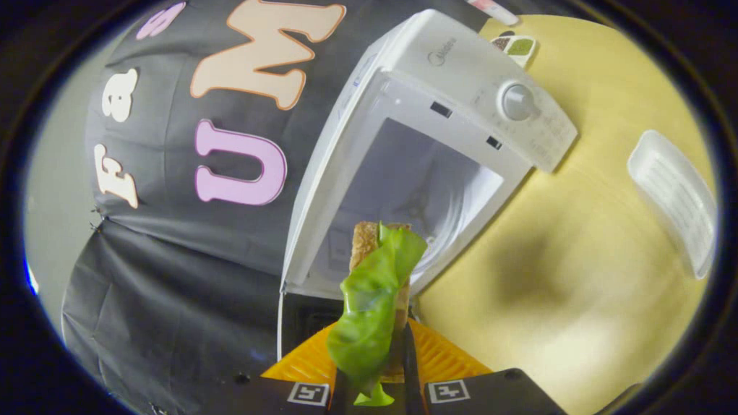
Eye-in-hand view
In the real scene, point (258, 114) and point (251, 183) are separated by 23.1 cm, point to point.
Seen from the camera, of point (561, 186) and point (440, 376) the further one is point (561, 186).
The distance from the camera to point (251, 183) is 61.5 cm.
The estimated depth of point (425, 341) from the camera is 9.9 cm.
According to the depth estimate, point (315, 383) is 5.9 cm from the camera.
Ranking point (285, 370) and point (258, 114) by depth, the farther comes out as point (258, 114).
